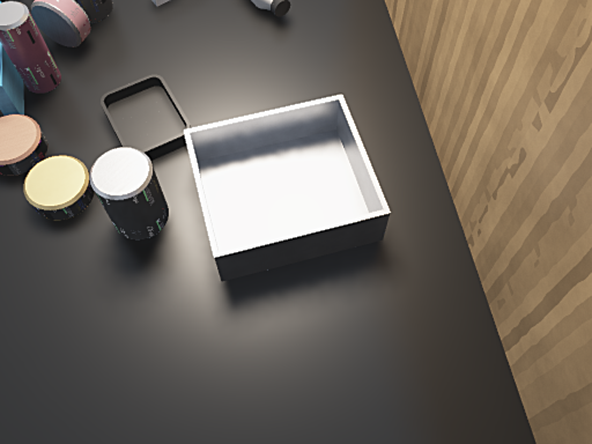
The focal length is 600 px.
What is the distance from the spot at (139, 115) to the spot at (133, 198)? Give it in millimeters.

226 millimeters

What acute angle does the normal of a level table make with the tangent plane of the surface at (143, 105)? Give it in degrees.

90 degrees

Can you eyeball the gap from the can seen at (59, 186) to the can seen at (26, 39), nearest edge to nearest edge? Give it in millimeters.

142 millimeters

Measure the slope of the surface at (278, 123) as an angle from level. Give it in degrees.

90 degrees

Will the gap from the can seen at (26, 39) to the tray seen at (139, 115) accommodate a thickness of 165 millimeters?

no

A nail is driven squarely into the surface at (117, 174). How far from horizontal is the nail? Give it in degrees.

90 degrees

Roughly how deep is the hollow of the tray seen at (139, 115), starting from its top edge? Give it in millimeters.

20 millimeters

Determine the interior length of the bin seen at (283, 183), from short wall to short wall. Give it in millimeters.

204 millimeters

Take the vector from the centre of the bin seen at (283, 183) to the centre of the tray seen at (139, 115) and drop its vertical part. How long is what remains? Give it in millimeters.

237 millimeters

